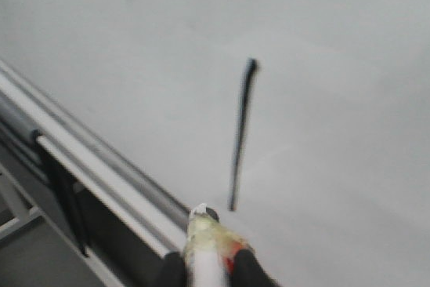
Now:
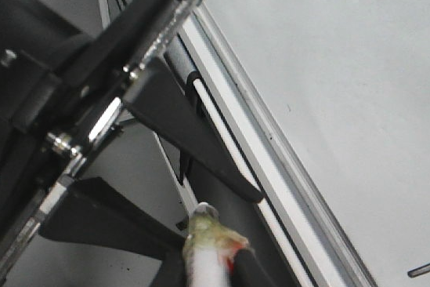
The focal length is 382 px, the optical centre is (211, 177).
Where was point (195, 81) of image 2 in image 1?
[38, 138]
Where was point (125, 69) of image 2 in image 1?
out of view
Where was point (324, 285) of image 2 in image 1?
hidden
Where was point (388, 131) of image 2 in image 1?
[146, 77]
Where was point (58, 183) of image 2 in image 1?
out of view
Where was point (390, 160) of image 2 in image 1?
[161, 104]
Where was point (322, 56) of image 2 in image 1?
[82, 40]
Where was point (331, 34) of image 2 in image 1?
[75, 14]
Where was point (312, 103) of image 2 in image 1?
[101, 91]
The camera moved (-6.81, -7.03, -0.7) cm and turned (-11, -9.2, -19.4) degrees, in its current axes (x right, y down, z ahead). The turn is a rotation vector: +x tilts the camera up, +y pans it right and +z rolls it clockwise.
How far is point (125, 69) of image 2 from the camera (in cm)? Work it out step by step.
Match in image 1: out of view, so can't triangulate
Depth ≈ 14.3 cm
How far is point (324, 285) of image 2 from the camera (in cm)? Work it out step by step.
Match in image 1: hidden, so can't triangulate
Depth ≈ 30.6 cm
